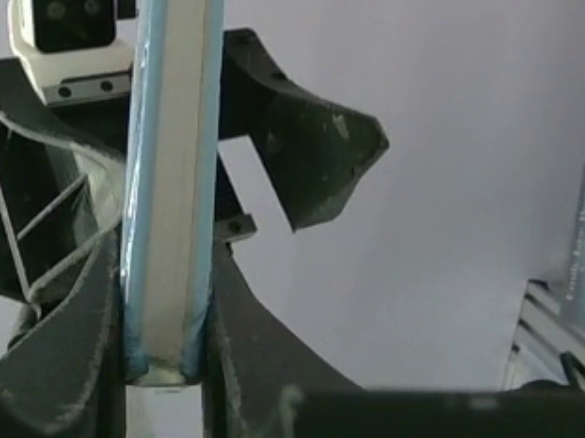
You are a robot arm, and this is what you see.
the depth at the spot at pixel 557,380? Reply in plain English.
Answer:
76.2cm, roughly.
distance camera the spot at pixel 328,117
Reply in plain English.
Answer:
28.1cm from the camera.
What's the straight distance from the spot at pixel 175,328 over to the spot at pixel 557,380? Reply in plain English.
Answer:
Estimated: 71.9cm.
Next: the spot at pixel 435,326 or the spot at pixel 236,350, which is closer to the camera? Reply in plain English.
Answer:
The spot at pixel 236,350 is closest.
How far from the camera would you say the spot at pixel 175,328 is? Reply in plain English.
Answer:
Roughly 10.8cm from the viewpoint.
